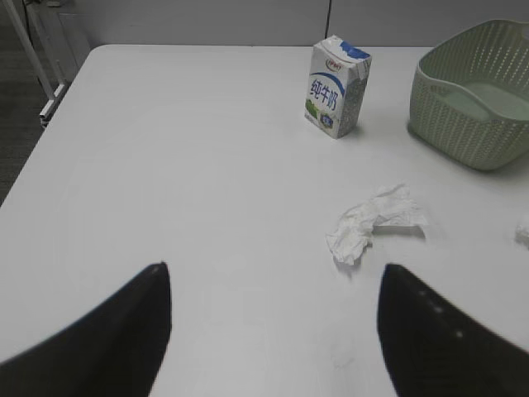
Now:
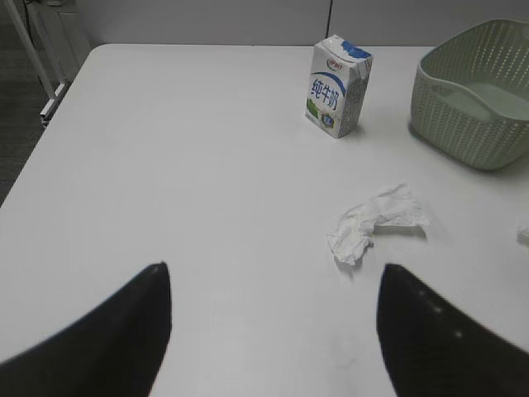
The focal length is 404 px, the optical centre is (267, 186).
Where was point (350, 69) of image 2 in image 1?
[349, 70]
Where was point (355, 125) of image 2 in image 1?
[354, 125]
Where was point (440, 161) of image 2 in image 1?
[438, 161]
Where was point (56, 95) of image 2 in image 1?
[56, 96]
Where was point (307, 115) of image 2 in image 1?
[306, 115]
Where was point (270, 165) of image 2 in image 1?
[269, 165]
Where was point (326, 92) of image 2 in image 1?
[325, 92]
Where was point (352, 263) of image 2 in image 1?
[351, 263]
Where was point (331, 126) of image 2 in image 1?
[330, 126]
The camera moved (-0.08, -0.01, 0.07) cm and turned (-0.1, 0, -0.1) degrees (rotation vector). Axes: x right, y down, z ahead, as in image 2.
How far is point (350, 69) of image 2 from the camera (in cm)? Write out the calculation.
In image 1: (349, 70)
Lens distortion: small
With the camera's turn undone = (349, 70) rotated by (0.1, 0, 0.1) degrees = (349, 69)
Parallax in x = 349 - 350 = -1 px, too small to triangulate
Depth by eye: about 45.5 cm
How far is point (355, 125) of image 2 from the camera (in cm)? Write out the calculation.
In image 1: (354, 125)
Lens distortion: small
With the camera's turn undone = (354, 125) rotated by (0.1, 0, 0.1) degrees = (354, 124)
Parallax in x = 354 - 355 = -1 px, too small to triangulate
Depth by eye: about 54.1 cm
